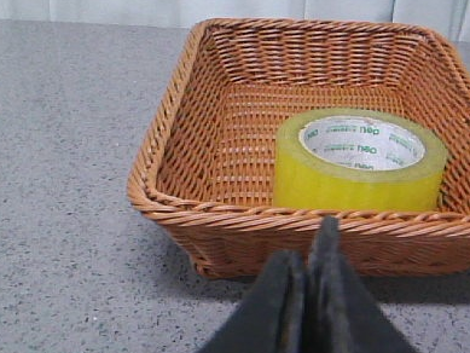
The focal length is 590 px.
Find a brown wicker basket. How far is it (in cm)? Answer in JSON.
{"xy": [245, 73], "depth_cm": 59.2}
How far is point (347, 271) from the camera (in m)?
0.11
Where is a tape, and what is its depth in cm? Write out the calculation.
Position in the image: (372, 178)
Edges: (276, 156), (445, 162)
Apparent size = √((445 − 276)² + (162 − 156)²) = 169 px
Actual size ≈ 10.4 cm
Distance = focal length × actual size ÷ apparent size = 590 × 10.4 ÷ 169 = 36.3 cm
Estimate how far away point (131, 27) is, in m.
0.75
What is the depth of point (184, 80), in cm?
45.3
